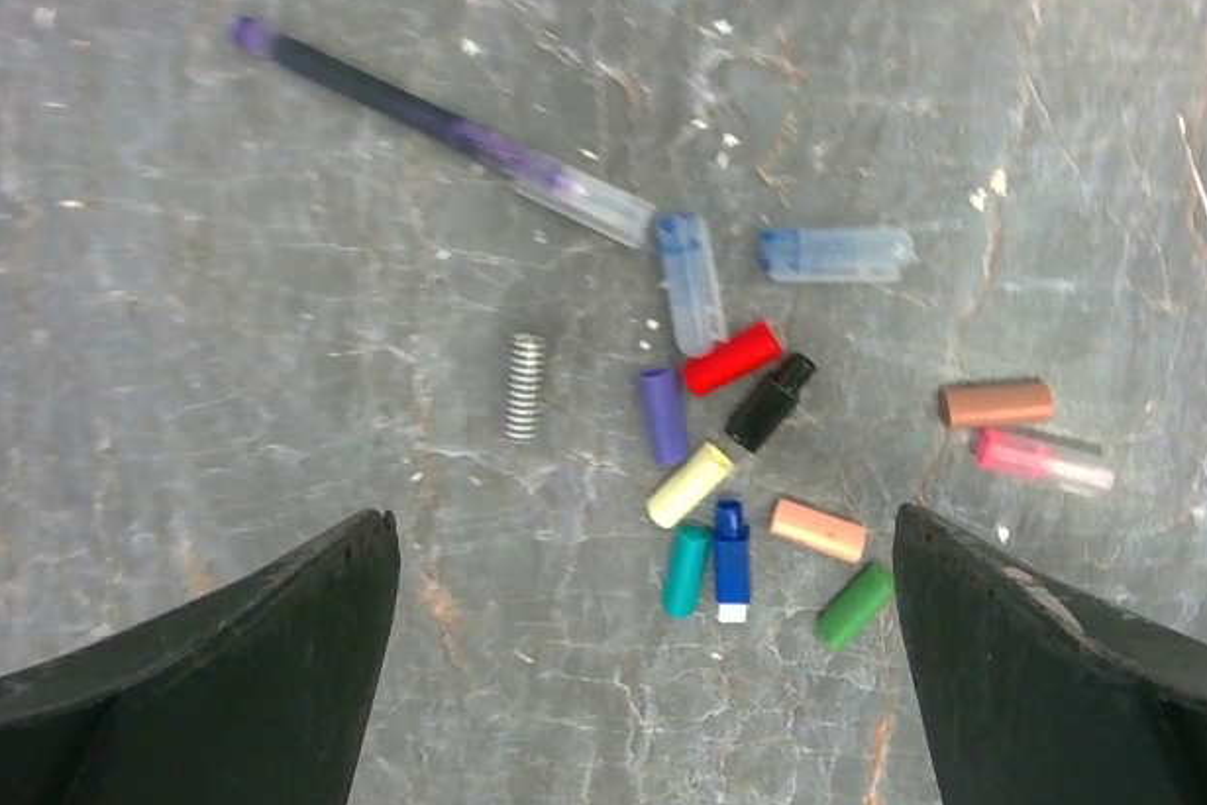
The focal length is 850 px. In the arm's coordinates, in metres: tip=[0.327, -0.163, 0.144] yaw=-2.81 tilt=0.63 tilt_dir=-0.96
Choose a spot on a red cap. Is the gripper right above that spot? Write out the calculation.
Red cap: at (752, 348)
Going straight down, the gripper lands at: (721, 373)
Error right in the image ≈ 0.009 m
Error up in the image ≈ 0.008 m
Image right, in the arm's axes = (cos(yaw), sin(yaw)) = (cos(-2.81), sin(-2.81)) = (-0.946, -0.326)
Image up, in the arm's axes = (-sin(yaw), cos(yaw)) = (0.326, -0.946)
Move = error right × image right + error up × image up = 0.009 × (-0.946, -0.326) + 0.008 × (0.326, -0.946) = (-0.006, -0.011) m
New position = tip + move = (0.327, -0.163) + (-0.006, -0.011) = (0.321, -0.174) m
Length of the move = √((-0.006)² + (-0.011)²) = 0.013 m
Lined up (within 0.02 m)? 0.013 < 0.02, so yes
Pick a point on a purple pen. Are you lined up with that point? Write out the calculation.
Purple pen: at (550, 181)
Going straight down, the gripper lands at: (721, 373)
Error right in the image ≈ -0.052 m
Error up in the image ≈ 0.058 m
Image right, in the arm's axes = (cos(yaw), sin(yaw)) = (cos(-2.81), sin(-2.81)) = (-0.946, -0.326)
Image up, in the arm's axes = (-sin(yaw), cos(yaw)) = (0.326, -0.946)
Move = error right × image right + error up × image up = -0.052 × (-0.946, -0.326) + 0.058 × (0.326, -0.946) = (0.068, -0.038) m
New position = tip + move = (0.327, -0.163) + (0.068, -0.038) = (0.395, -0.201) m
Length of the move = √(0.068² + (-0.038)²) = 0.078 m
Lined up (within 0.02 m)? 0.078 ≥ 0.02, so no
